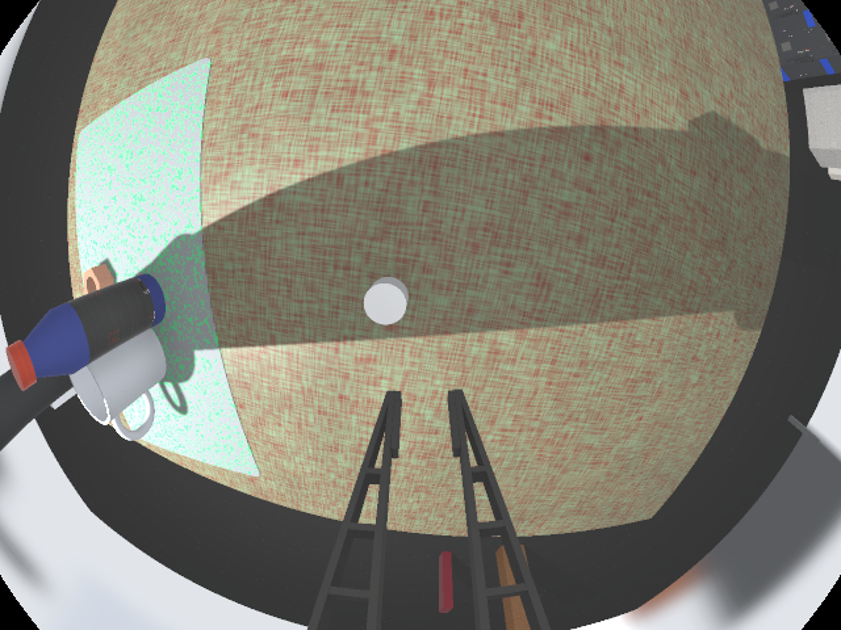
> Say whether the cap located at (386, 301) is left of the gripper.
Yes.
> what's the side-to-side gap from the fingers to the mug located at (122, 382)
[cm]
Left: 24.9 cm.
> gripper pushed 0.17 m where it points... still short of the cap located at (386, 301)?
No.
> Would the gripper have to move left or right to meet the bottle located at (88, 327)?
Left.
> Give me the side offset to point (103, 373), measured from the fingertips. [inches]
Left: 9.9 in.
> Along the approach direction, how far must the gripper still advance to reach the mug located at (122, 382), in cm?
4.9 cm.
